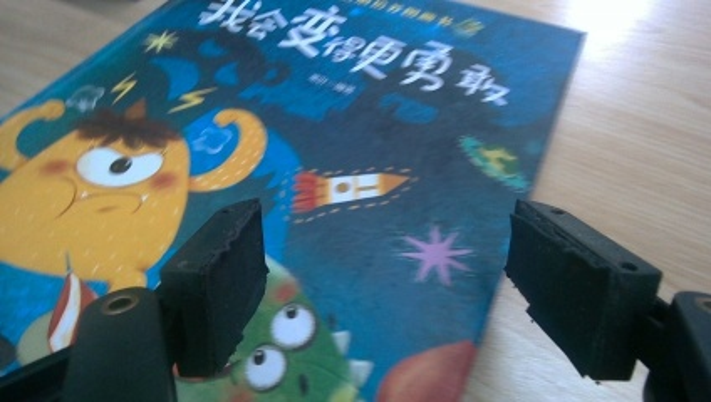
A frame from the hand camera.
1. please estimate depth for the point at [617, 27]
Around 19.3 centimeters.
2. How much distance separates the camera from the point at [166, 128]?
The depth is 15.2 centimeters.
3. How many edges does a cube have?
A cube has twelve edges.
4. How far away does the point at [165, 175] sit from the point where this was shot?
Roughly 13.9 centimeters.
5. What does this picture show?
A colorful children's book with cartoon monsters and a rocket on its cover lies on a light wooden surface, seen between two black gripper jaws.
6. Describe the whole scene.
A dark blue picture book with white Chinese characters for its title rests on a light wood-grain surface. Its cover shows an orange one-eyed monster, a green creature, a rocket and a purple star. The black jaws of a gripper reach in from the left and right edges of the view.
